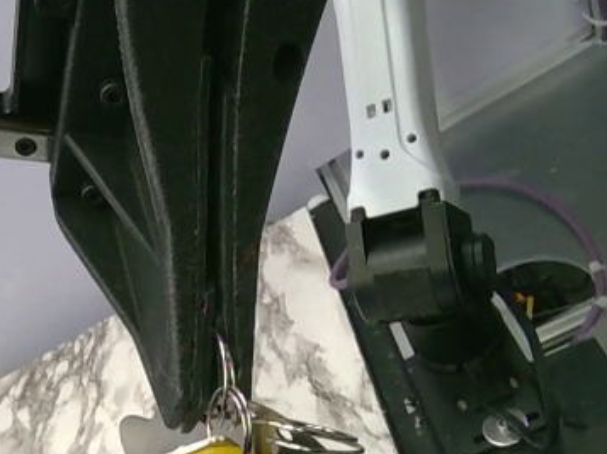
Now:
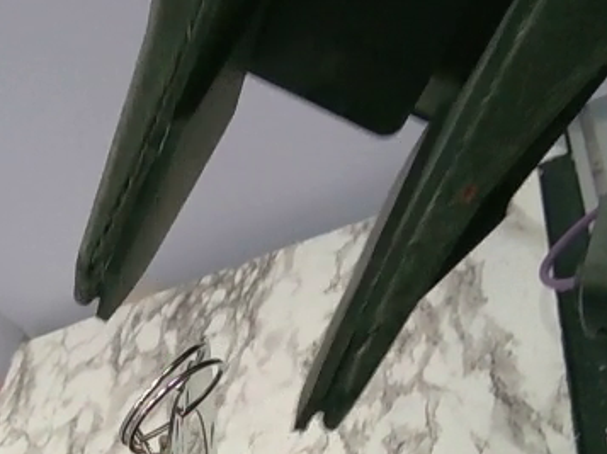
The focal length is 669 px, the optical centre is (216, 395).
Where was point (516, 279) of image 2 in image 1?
[312, 301]
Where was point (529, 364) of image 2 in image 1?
[336, 364]
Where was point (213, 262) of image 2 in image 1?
[49, 341]
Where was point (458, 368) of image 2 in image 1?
[282, 381]
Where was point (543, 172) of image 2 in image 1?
[314, 216]
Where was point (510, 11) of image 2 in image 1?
moved
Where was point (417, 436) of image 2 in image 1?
hidden
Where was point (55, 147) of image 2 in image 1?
out of view
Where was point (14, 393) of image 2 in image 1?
out of view
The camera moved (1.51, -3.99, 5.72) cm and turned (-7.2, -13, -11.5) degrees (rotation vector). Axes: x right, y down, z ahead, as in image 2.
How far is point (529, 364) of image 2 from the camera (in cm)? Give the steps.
Match in image 1: (336, 364)
Lens distortion: small
With the camera's turn undone = (336, 364) rotated by (7.2, 13, 11.5) degrees = (517, 317)
Parallax in y = 317 − 364 = -47 px
Pixels from centre = 317 − 395 = -78 px
Depth = (focal length × move down − pixels from centre × move ahead) ÷ parallax = (669 × (-3.99) − (-78) × 5.72) ÷ (-47) = (-2669.31 − (-446.16)) ÷ (-47) = -2223.15 ÷ (-47) = 47.3 cm
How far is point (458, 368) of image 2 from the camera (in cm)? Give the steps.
Match in image 1: (282, 381)
Lens distortion: small
With the camera's turn undone = (282, 381) rotated by (7.2, 13, 11.5) degrees = (453, 324)
Parallax in y = 324 − 368 = -44 px
Pixels from centre = 324 − 395 = -71 px
Depth = (focal length × move down − pixels from centre × move ahead) ÷ parallax = (669 × (-3.99) − (-71) × 5.72) ÷ (-44) = (-2669.31 − (-406.12)) ÷ (-44) = -2263.19 ÷ (-44) = 51.4 cm
